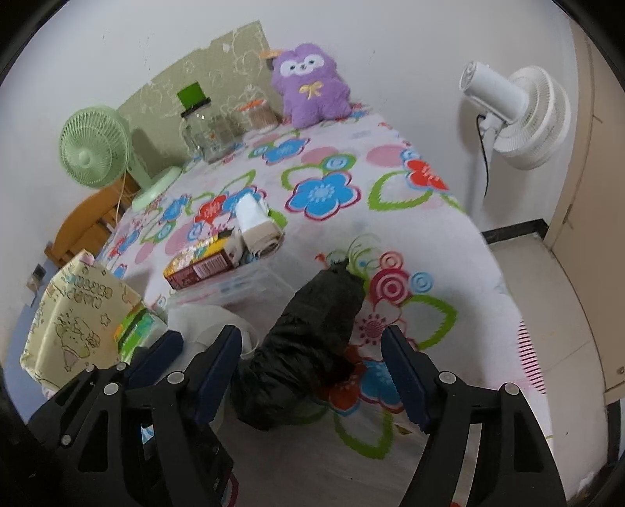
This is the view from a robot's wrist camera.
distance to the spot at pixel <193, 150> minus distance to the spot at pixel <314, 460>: 46.2 centimetres
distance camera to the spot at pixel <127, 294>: 22.1 centimetres
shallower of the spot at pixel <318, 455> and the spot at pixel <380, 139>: The spot at pixel <318, 455>
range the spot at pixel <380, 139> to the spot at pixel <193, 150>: 52.6 centimetres
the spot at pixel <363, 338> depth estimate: 14.0 centimetres
